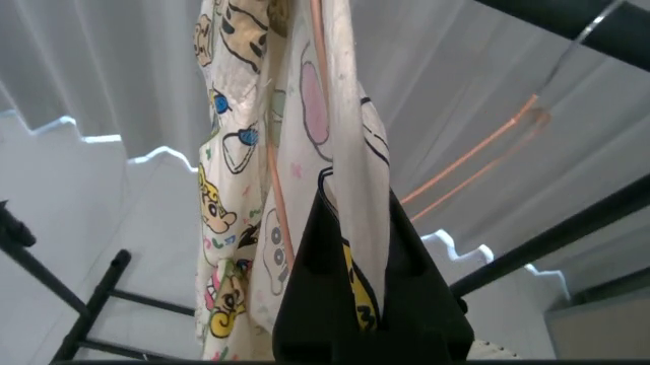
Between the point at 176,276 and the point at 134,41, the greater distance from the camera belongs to the point at 176,276.
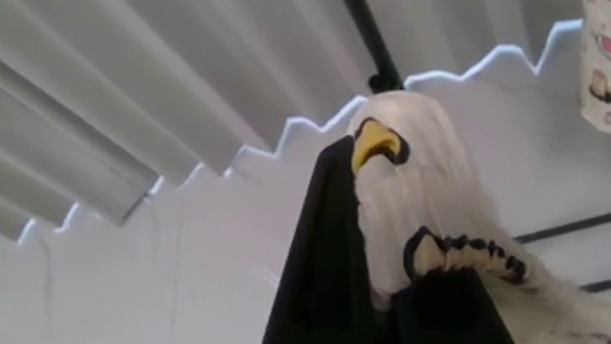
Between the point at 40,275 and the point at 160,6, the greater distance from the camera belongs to the point at 40,275.
